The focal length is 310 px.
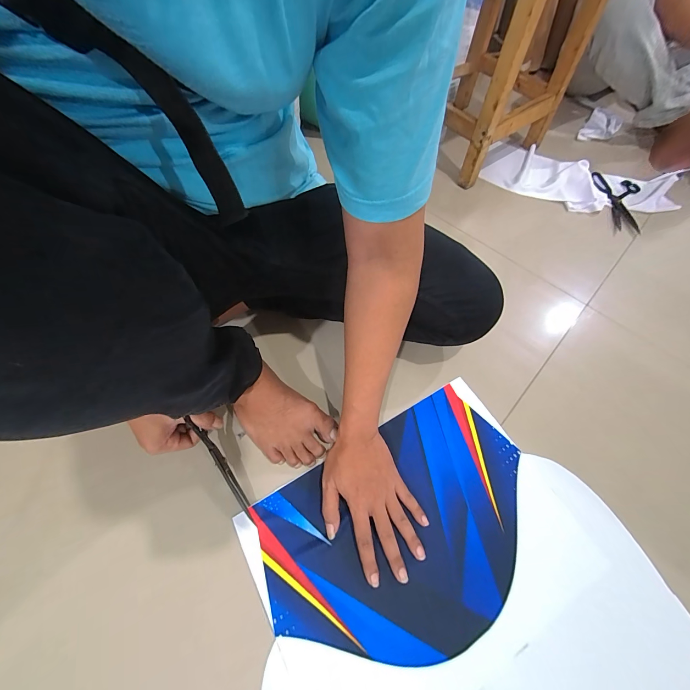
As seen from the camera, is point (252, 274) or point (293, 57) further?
point (252, 274)

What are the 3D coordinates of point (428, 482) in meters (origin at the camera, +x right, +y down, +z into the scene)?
(0.126, 0.207, 0.463)

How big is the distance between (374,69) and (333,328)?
1.337ft

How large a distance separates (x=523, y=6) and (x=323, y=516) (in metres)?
0.871

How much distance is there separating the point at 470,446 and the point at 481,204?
34.17 inches

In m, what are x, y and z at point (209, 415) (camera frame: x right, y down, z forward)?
(-0.192, 0.100, 0.436)

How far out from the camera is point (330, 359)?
21.87 inches

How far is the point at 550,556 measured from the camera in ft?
1.375

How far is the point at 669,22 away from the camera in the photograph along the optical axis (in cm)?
69.6

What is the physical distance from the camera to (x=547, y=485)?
46.9 centimetres

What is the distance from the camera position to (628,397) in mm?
632

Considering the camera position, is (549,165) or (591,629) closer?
(591,629)

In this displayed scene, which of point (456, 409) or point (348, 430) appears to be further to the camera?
point (456, 409)

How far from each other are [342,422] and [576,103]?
4.065 ft

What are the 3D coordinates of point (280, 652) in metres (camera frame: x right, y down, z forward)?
(-0.076, 0.365, 0.364)

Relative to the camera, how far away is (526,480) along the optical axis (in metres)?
0.469

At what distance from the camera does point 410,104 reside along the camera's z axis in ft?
0.733

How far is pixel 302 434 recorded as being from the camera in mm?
458

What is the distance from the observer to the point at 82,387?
0.591 ft

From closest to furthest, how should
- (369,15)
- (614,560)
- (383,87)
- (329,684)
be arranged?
(369,15) < (383,87) < (329,684) < (614,560)

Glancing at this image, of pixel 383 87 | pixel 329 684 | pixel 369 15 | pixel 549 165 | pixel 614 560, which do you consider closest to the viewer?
pixel 369 15

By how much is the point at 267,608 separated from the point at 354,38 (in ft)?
1.864

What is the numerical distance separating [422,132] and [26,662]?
2.299ft
